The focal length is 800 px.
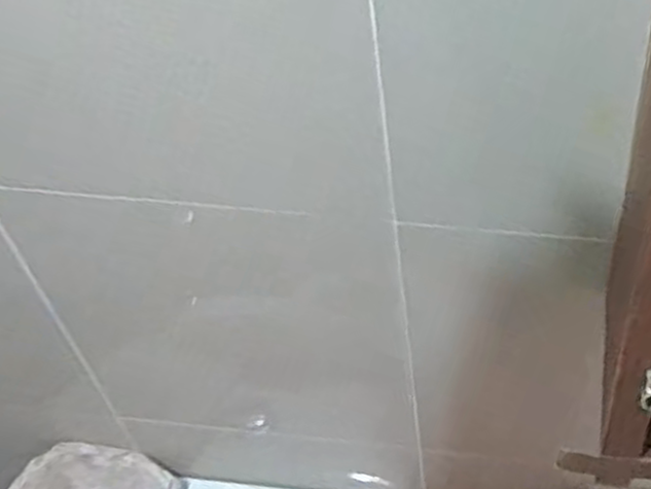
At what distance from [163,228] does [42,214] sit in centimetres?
12.0

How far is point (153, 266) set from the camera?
0.86 m

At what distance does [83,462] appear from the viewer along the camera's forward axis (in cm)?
86.1

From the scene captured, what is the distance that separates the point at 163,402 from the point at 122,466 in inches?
2.88

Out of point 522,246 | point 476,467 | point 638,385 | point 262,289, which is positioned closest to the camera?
point 638,385

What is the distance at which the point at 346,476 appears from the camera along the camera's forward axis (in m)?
0.94

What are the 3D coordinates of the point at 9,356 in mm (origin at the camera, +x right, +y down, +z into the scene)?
(-352, 132, 1025)

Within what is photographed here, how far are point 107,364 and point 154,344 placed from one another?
0.05 m

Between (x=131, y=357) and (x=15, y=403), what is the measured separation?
0.25 metres

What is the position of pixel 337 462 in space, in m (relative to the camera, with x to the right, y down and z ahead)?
(0.017, 0.255, 0.946)

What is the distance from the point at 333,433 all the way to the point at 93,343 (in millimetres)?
281

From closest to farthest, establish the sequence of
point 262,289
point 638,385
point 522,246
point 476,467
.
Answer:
point 638,385 < point 522,246 < point 476,467 < point 262,289

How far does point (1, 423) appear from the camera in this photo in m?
1.04

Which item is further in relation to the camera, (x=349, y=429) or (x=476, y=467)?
(x=349, y=429)

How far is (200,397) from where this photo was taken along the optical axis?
2.966 feet

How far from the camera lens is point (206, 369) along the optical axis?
0.91m

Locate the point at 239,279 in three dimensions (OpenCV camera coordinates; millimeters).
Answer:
(-86, 39, 905)

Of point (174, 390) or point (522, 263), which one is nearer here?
point (522, 263)

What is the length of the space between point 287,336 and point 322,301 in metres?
0.06

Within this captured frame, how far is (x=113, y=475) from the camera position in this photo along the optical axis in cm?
86.3

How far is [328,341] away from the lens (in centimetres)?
94.2

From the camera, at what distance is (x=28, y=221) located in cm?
75.6

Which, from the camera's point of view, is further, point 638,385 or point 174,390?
point 174,390
